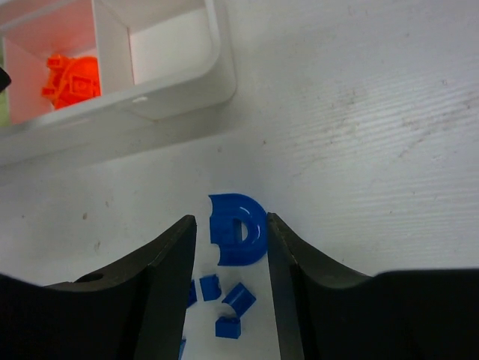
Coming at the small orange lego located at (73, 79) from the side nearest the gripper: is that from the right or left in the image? right
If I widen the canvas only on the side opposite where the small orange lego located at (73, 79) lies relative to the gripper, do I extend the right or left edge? right
